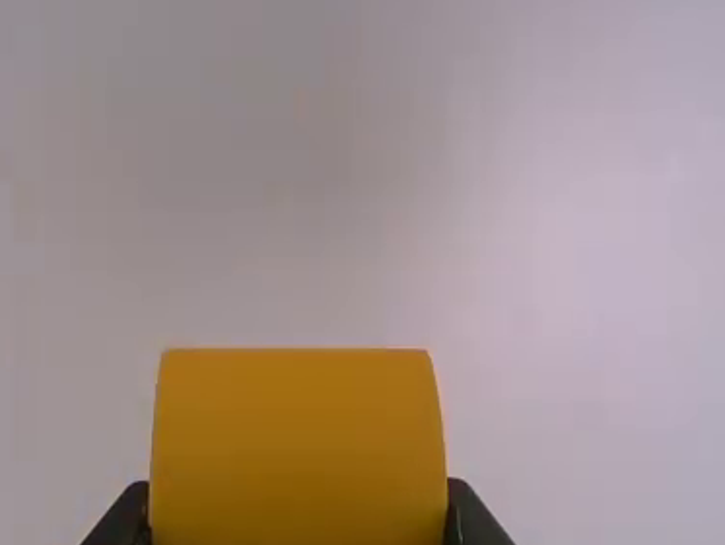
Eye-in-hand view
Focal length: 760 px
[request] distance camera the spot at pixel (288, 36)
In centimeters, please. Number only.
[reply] 19.5
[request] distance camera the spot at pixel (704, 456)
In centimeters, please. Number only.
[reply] 22.8
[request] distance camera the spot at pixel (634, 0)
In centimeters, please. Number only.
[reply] 19.1
